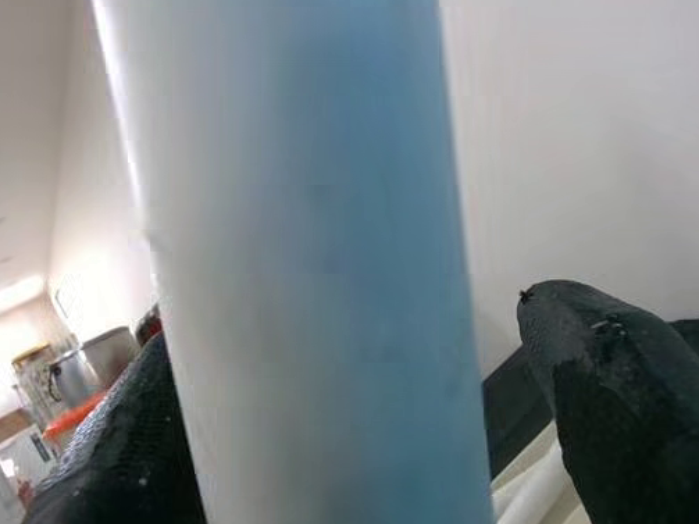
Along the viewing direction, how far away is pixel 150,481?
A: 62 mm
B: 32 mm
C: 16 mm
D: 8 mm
A: 62 mm

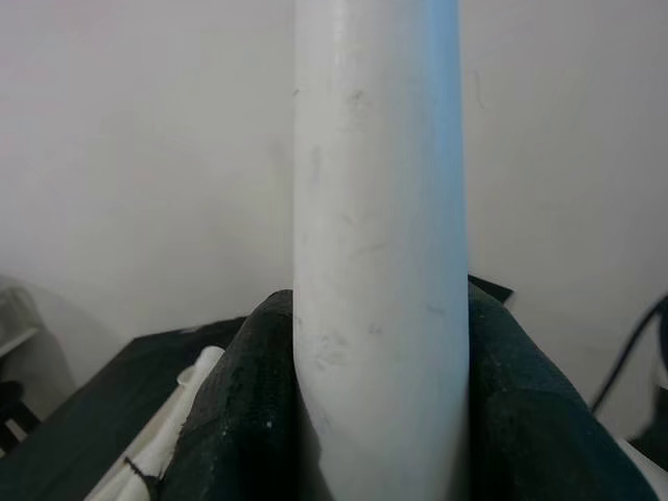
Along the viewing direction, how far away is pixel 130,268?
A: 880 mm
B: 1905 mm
A: 880 mm

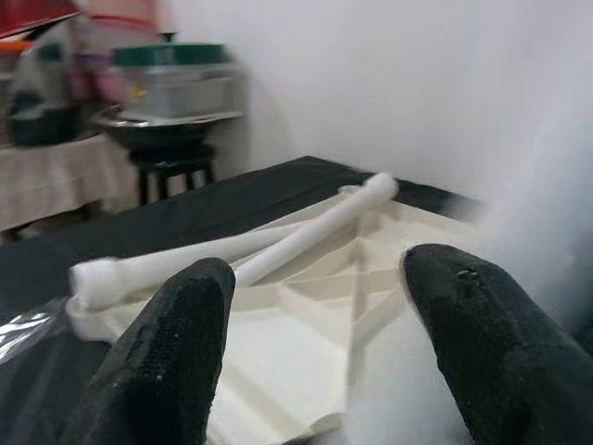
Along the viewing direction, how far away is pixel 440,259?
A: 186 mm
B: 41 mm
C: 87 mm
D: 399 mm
C: 87 mm

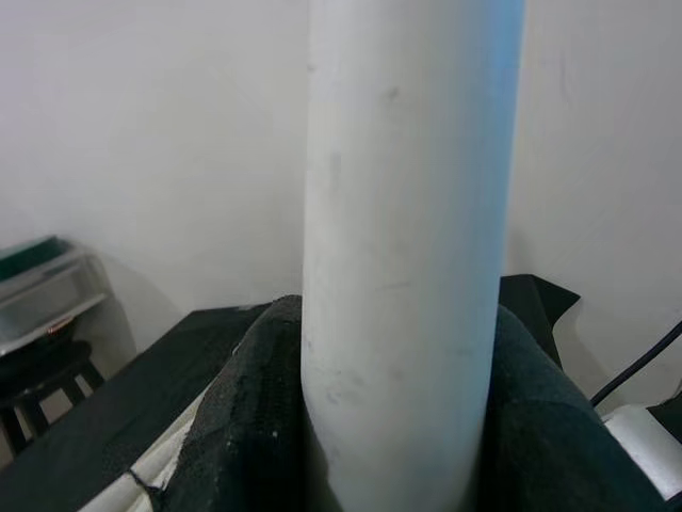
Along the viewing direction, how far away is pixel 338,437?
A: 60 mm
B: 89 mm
A: 60 mm

